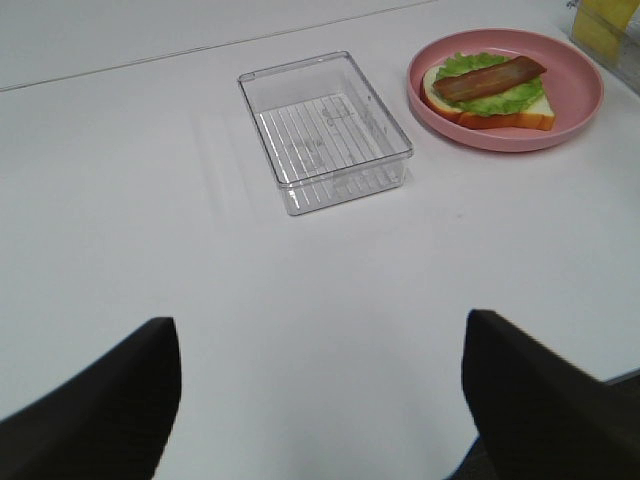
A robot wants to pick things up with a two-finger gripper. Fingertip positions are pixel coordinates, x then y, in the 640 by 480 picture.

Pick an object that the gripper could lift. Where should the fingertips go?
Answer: [[239, 149], [279, 141]]

